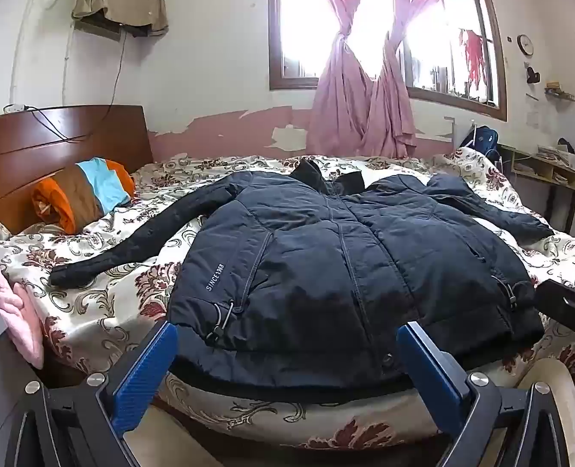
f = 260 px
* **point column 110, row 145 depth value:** 1.125 m.
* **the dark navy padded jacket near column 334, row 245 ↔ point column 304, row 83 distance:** 1.544 m.
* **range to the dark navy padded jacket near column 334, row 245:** 0.227 m.
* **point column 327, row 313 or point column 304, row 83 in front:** Point column 327, row 313.
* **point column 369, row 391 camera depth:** 0.135 m.
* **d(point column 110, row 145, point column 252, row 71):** 0.955 m.
